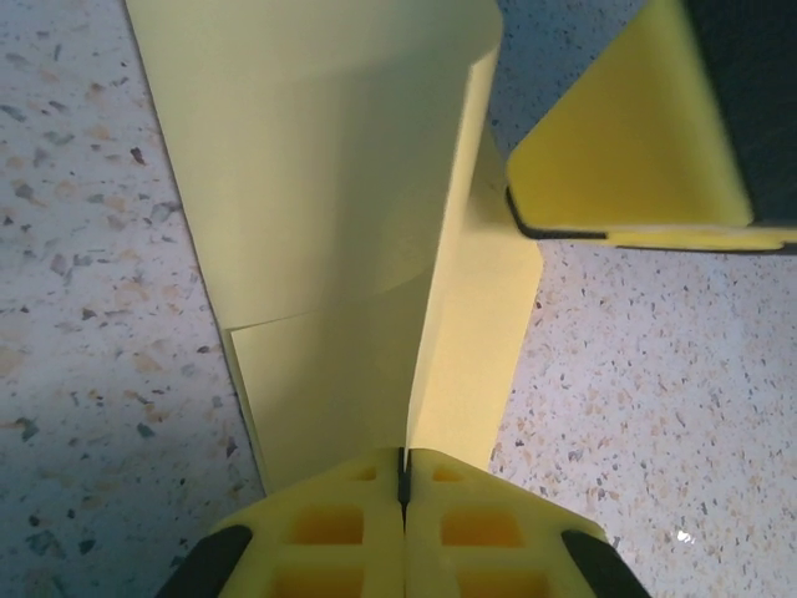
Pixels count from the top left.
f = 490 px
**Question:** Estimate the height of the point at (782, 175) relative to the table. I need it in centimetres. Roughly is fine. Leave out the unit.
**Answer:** 8

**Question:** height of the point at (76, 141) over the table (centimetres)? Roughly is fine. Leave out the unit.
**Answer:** 0

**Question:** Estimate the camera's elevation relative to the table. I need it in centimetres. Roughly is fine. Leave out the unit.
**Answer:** 10

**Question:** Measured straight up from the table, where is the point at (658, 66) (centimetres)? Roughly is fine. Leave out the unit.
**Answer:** 7

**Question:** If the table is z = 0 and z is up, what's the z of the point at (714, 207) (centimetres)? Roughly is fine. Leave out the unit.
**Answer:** 7

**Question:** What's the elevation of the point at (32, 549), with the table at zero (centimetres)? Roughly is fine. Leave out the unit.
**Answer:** 0

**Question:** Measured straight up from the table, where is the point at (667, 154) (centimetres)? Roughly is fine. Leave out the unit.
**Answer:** 7

